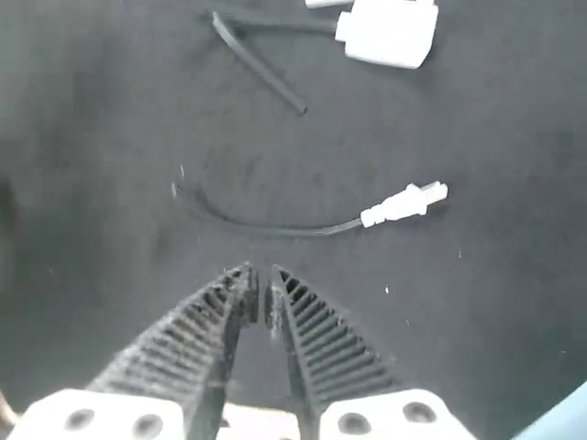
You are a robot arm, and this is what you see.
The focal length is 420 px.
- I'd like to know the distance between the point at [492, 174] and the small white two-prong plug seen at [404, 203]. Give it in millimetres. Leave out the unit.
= 59
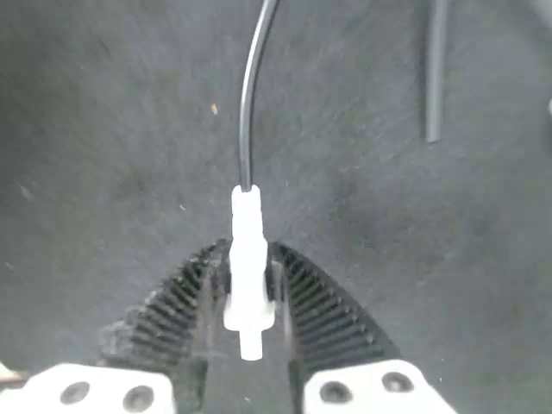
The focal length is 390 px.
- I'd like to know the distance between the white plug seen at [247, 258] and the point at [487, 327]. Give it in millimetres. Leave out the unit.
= 150
